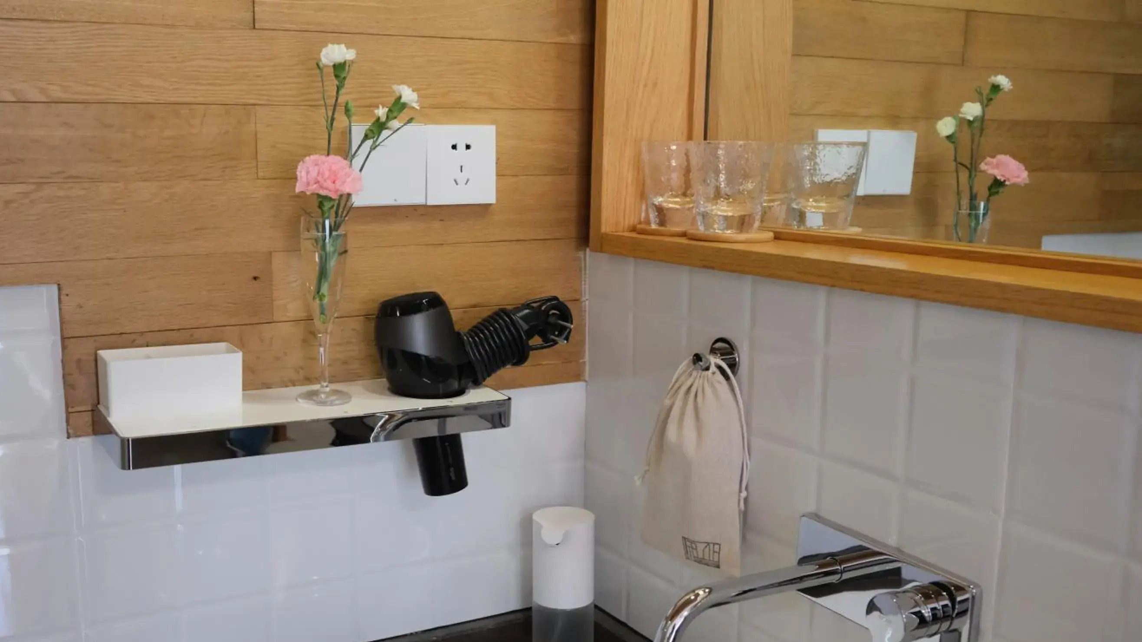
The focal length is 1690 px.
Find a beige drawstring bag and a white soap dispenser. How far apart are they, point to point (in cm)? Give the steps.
Beige drawstring bag: at (697, 468), depth ≈ 174.5 cm
White soap dispenser: at (563, 587), depth ≈ 192.5 cm
Offset in the image plane ≈ 19.6 cm
Depth offset = 192.5 - 174.5 = 18.0 cm
Straight-line distance = √(offset in the image plane² + depth offset²) = √(19.6² + 18.0²) = 26.6 cm
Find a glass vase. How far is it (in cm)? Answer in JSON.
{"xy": [322, 296], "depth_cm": 177.2}
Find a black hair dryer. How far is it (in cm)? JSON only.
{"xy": [457, 361], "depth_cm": 182.0}
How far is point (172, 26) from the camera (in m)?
1.733
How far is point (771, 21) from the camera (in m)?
1.883
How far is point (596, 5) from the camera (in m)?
1.924
